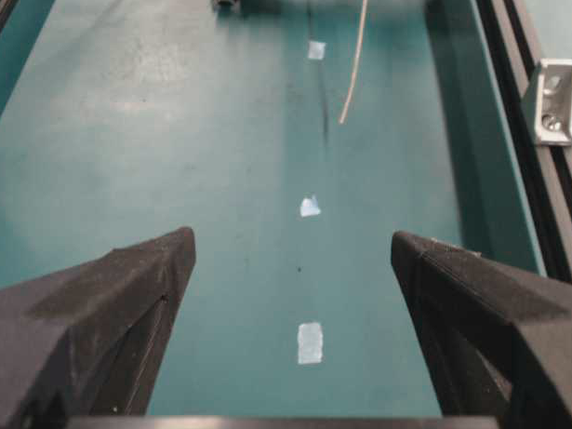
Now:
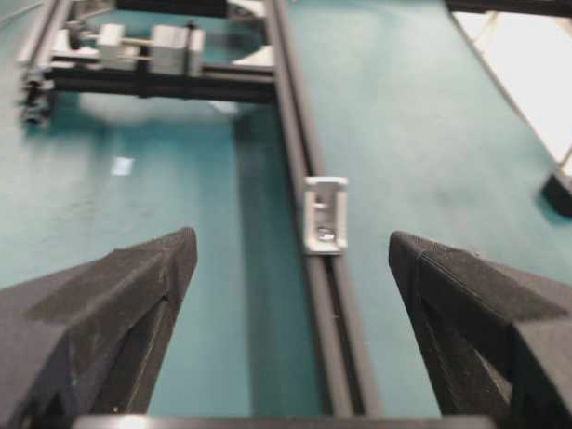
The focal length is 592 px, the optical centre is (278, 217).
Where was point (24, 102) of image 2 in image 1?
out of view
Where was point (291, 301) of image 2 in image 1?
[503, 194]
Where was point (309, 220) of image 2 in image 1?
[538, 106]
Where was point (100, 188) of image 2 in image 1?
[297, 72]
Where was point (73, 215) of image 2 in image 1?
[273, 99]
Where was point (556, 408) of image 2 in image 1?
on the gripper
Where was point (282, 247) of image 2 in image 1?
[489, 137]
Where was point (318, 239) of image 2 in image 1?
[545, 128]
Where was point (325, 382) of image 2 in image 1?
[559, 277]
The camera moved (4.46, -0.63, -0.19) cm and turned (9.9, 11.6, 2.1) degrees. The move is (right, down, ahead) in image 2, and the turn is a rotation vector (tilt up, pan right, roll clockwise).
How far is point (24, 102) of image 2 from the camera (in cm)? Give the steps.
In image 1: out of view, so can't triangulate
Depth by eye ≈ 38.8 cm
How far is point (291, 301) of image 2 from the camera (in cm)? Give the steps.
In image 1: (503, 194)
Lens distortion: small
Without the rotation = (503, 194) rotated by (-9.9, -11.6, -2.1) degrees = (376, 290)
Disparity in x = 376 - 291 = 85 px
Pixels from centre = 376 - 278 = 98 px
Depth = (focal length × move right - pixels from centre × move ahead) / disparity = (592 × 4.46 - 98 × (-0.19)) / 85 = (2640.32 - (-18.62)) / 85 = 2658.94 / 85 = 31.3 cm
